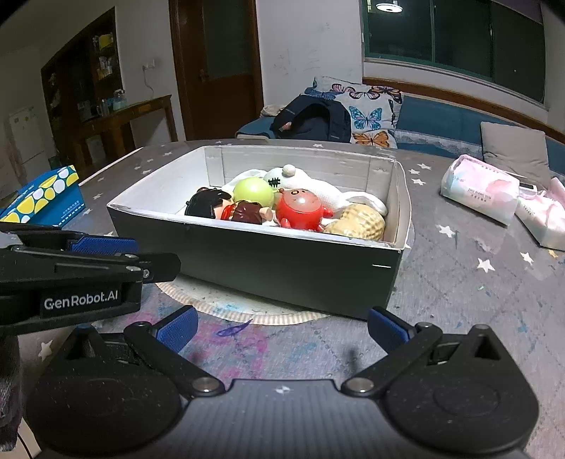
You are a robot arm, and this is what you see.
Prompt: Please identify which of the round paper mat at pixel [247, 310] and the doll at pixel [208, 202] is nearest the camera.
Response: The round paper mat

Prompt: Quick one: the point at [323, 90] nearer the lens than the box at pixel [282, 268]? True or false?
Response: False

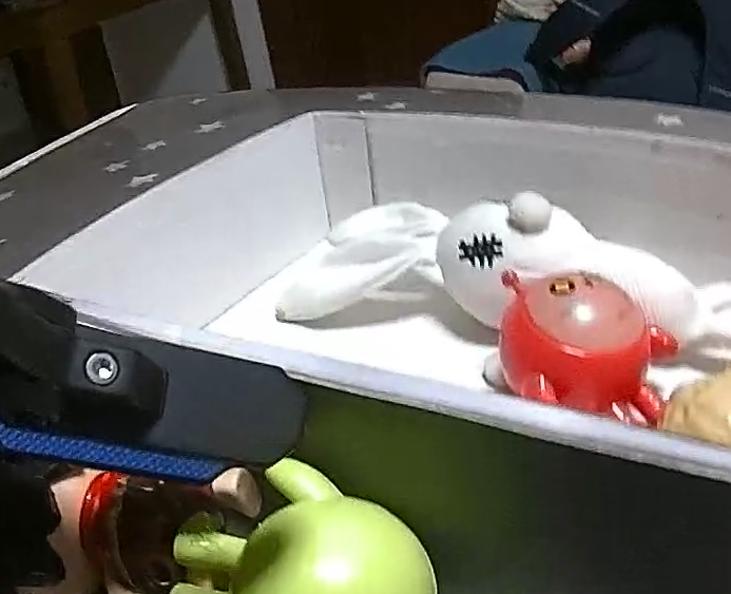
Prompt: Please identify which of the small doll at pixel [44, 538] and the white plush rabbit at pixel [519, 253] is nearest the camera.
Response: The small doll

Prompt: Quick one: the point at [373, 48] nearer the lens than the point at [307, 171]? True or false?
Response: False

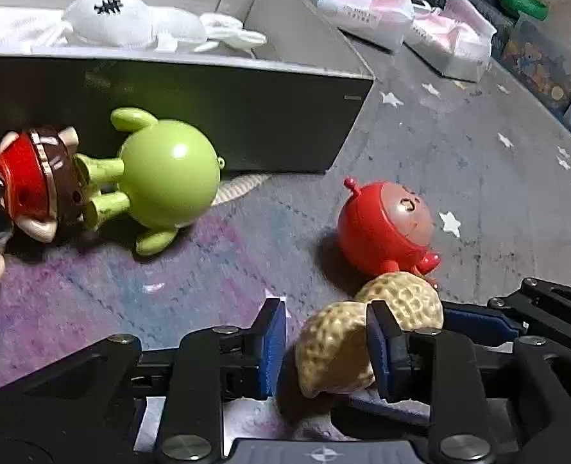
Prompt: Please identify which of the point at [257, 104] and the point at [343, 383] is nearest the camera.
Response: The point at [343, 383]

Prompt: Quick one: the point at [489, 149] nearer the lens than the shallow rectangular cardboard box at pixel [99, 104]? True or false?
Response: False

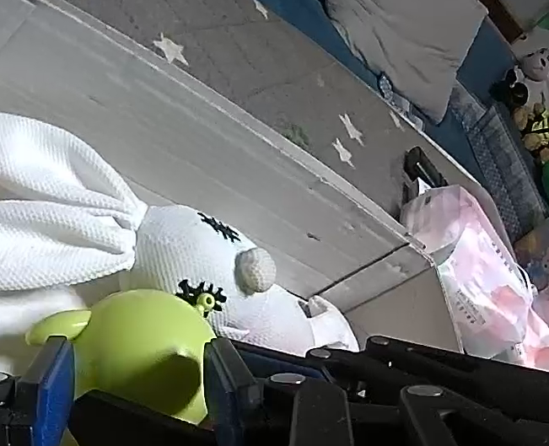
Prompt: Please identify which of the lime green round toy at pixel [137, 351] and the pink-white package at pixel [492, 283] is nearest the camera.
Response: The lime green round toy

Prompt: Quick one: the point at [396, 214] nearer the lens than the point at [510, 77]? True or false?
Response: True

